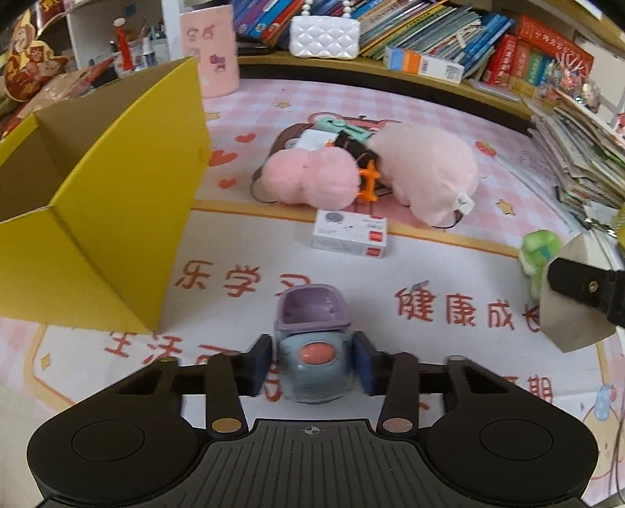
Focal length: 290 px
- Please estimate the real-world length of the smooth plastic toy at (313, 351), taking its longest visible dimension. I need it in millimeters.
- 60 millimeters
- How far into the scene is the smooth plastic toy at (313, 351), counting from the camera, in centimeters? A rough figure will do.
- 12 centimeters
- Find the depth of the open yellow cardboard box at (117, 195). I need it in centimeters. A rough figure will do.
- 13 centimeters
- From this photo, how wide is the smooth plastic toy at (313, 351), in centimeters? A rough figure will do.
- 4 centimeters
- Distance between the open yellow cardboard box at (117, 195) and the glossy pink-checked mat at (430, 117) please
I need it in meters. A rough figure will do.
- 0.44 meters
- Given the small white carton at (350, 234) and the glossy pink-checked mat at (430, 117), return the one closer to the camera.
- the small white carton
